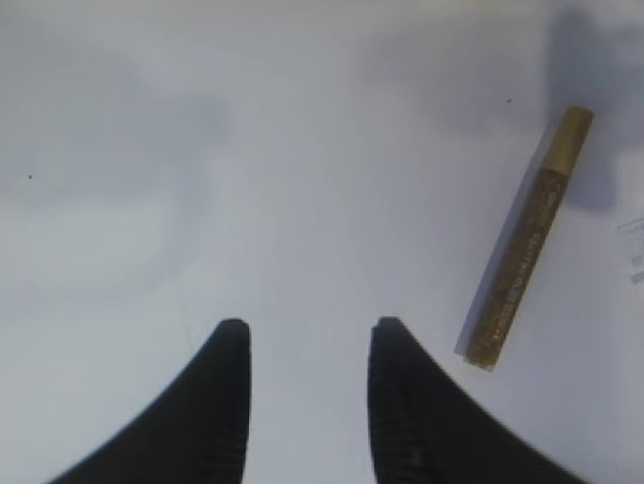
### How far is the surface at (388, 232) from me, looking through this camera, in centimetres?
About 28.5 centimetres from the camera.

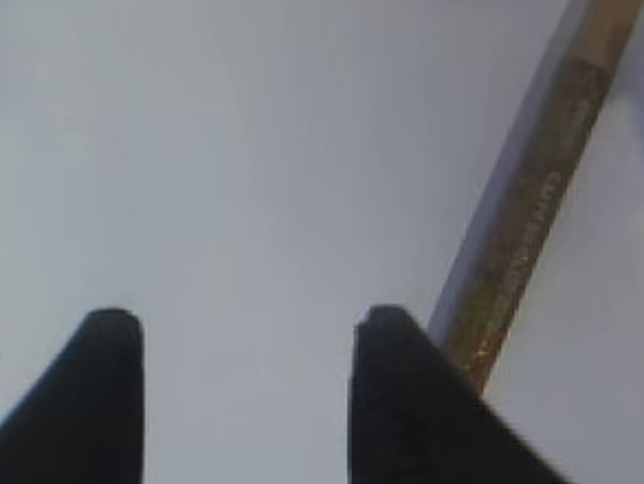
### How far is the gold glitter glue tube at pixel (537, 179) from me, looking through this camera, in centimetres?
About 29.2 centimetres from the camera.

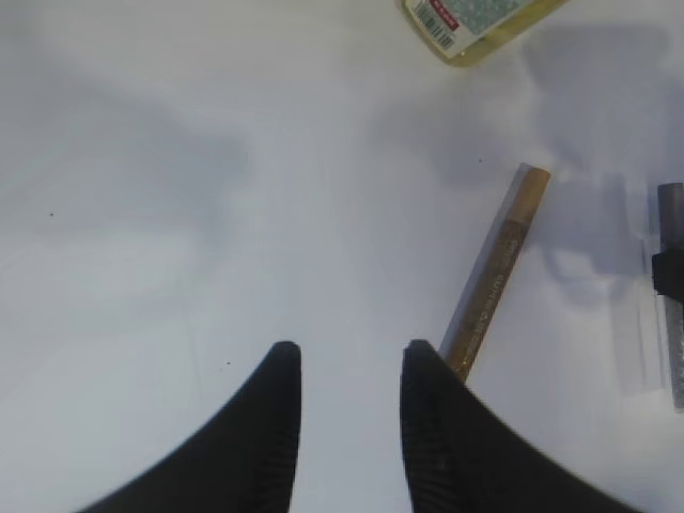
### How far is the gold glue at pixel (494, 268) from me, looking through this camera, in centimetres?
About 28.7 centimetres from the camera.

